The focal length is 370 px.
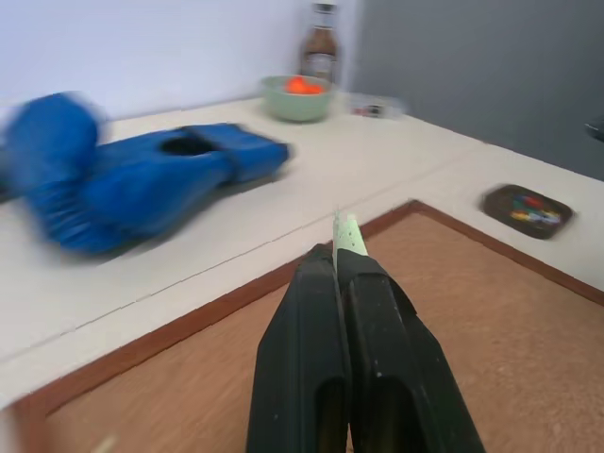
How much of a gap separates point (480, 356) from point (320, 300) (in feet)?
0.788

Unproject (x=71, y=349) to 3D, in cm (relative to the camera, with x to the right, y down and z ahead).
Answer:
(-15.1, 8.0, 24.3)

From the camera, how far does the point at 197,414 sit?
8.35 inches

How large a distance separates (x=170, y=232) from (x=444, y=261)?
0.261m

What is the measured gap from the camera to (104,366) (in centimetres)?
22.9

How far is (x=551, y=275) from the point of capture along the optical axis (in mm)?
345

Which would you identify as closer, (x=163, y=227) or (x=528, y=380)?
(x=528, y=380)

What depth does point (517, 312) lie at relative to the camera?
0.301 m

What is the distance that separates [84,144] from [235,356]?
0.669ft

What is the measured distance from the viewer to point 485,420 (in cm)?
22.2

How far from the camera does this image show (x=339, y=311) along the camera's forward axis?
66 mm

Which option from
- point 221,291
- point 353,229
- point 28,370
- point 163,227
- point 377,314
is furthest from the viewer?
point 163,227

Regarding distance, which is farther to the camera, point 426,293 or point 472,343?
point 426,293

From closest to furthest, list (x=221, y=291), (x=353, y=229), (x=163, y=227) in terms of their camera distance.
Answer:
(x=353, y=229) → (x=221, y=291) → (x=163, y=227)

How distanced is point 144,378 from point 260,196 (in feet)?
0.815

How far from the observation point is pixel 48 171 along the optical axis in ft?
0.947

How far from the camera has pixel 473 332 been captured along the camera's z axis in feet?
0.913

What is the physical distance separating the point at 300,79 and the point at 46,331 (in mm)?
633

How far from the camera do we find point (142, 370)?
0.231 metres

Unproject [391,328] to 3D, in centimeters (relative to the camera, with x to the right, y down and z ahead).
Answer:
(1.5, 1.7, 6.3)

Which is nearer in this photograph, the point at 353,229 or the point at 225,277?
the point at 353,229

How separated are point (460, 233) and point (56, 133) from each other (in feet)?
1.262

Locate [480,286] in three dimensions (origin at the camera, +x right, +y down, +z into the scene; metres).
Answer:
(0.154, 0.051, 0.324)
